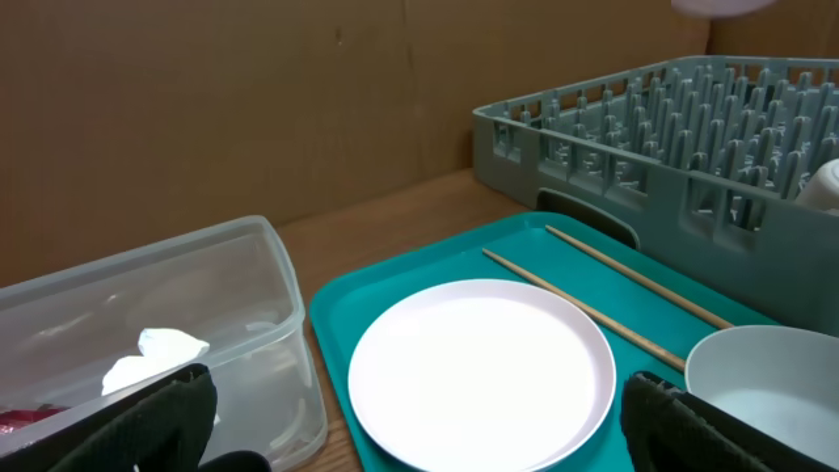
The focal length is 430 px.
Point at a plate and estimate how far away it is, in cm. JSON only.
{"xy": [479, 374], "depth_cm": 31.5}
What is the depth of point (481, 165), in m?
0.63
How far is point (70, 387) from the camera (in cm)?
35.4
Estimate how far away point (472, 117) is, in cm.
61.7
